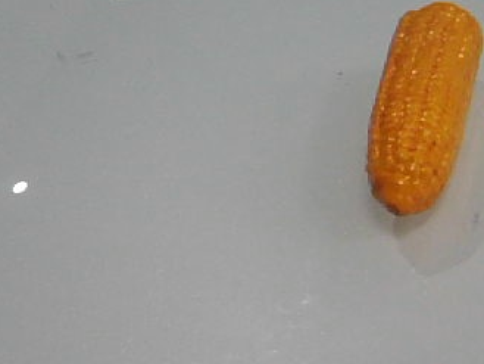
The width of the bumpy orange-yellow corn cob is 41 millimeters.
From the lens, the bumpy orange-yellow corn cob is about 330 millimeters away.
